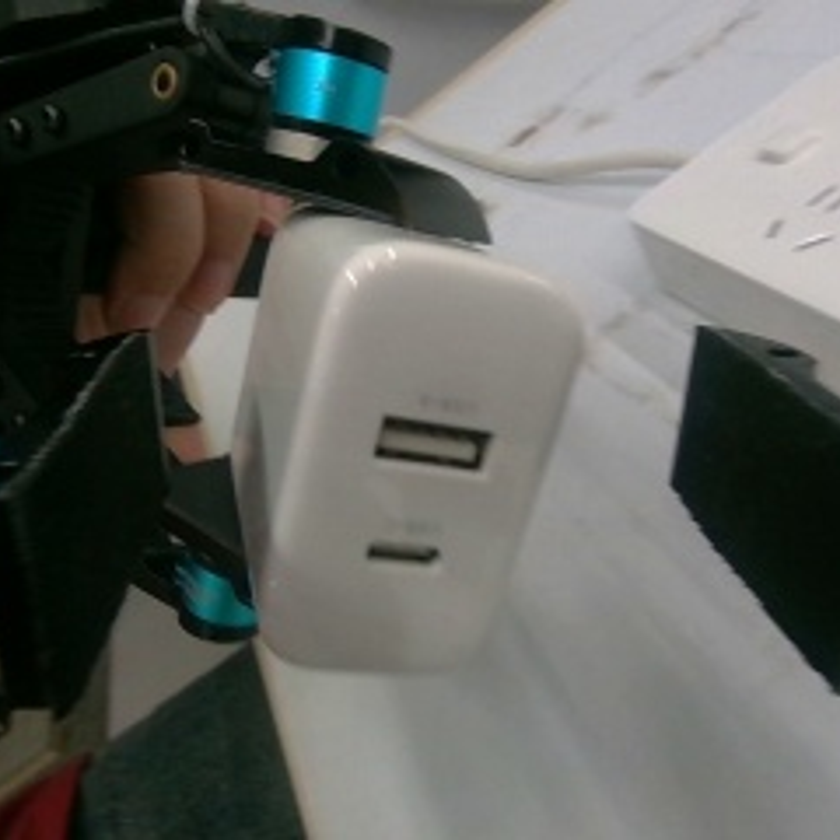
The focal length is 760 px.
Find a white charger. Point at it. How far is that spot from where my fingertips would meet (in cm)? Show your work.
Where the fingertips would meet: at (419, 463), depth ≈ 11.2 cm
White charger: at (414, 355), depth ≈ 8.1 cm
Ahead = object depth - fingertip depth = 8.1 - 11.2 = -3.1 cm
Right of the fingertips ≈ -0.3 cm
Down from the fingertips ≈ -1.3 cm
Straight-line distance = sqrt(ahead^2 + right^2 + down^2) = sqrt((-3.1)^2 + (-0.3)^2 + (-1.3)^2) = 3.4 cm
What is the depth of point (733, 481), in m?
0.101
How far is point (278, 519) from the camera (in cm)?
8.7
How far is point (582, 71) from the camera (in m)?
0.421
